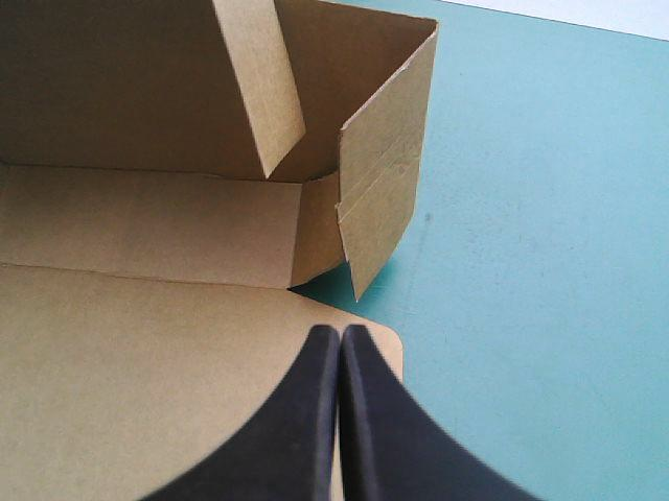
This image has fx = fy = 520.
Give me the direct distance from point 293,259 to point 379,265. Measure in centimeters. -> Best guess: 7.7 centimeters.
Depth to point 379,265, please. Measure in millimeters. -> It's about 423 millimeters away.
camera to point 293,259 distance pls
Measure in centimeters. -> The depth is 44.7 centimeters.
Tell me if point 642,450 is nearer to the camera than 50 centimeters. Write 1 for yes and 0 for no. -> 1
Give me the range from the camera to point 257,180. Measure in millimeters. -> 474 millimeters, roughly.
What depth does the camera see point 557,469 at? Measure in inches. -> I'd estimate 14.7 inches.
